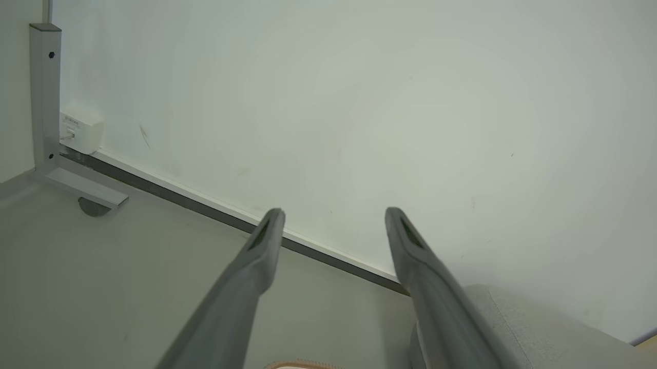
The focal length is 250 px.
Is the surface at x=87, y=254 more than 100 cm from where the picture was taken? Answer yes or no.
no
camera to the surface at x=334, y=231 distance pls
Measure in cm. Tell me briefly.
78.9 cm from the camera.
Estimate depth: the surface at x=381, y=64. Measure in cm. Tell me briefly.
54.7 cm.
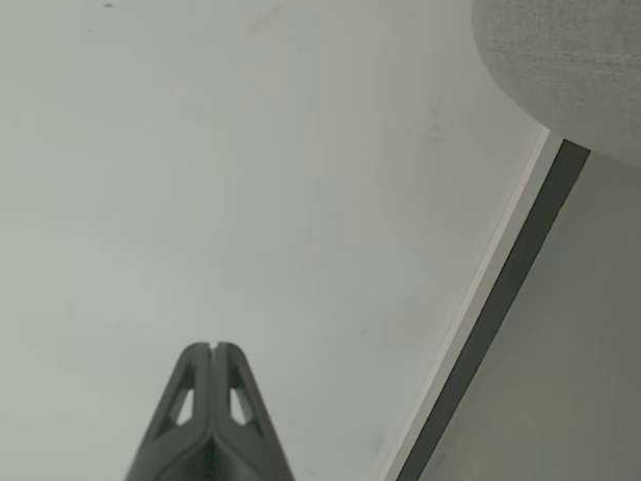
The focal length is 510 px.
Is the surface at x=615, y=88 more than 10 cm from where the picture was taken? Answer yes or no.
yes
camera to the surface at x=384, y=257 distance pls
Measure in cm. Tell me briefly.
70.7 cm from the camera.
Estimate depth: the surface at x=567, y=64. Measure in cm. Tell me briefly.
30.5 cm.
